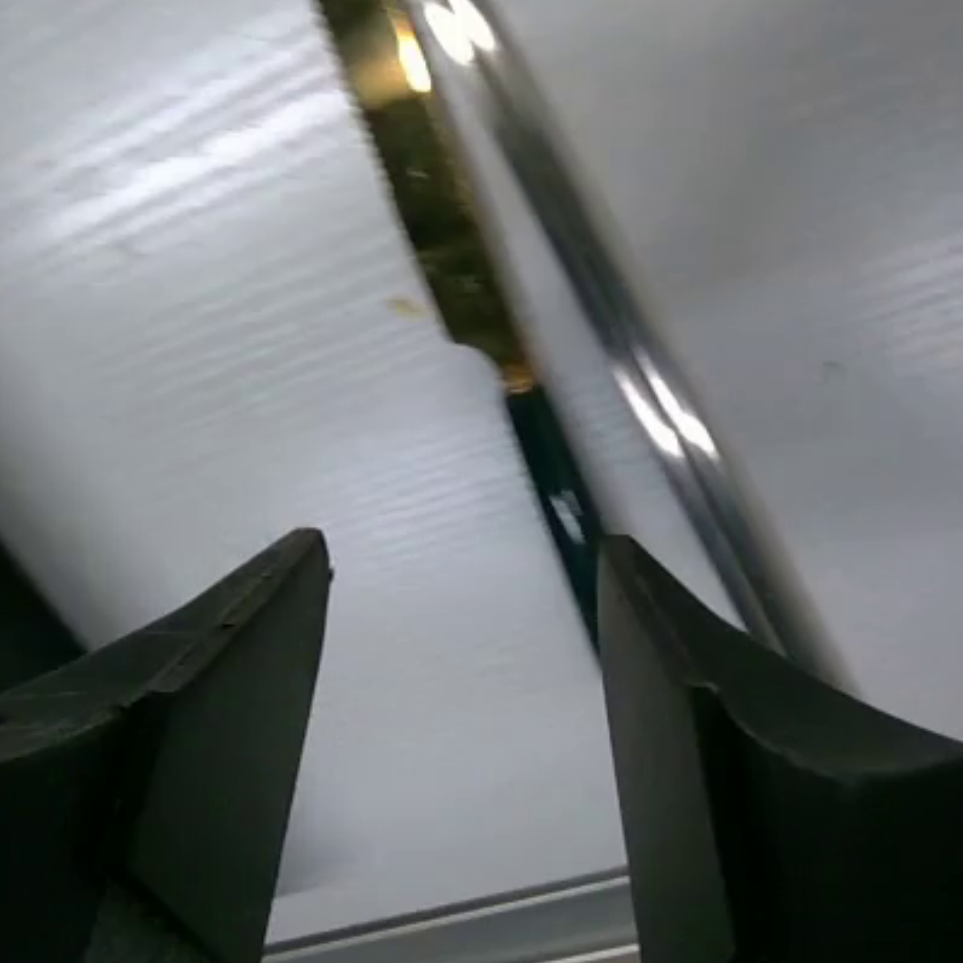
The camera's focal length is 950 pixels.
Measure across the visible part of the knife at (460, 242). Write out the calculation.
Physical size ≈ 1.5 cm
Edge pixels: (418, 260), (488, 232)
Apparent size = √((488 - 418)² + (260 - 232)²) = 75 px
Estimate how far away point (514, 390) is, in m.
0.19
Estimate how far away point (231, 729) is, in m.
0.10
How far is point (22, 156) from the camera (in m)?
0.18
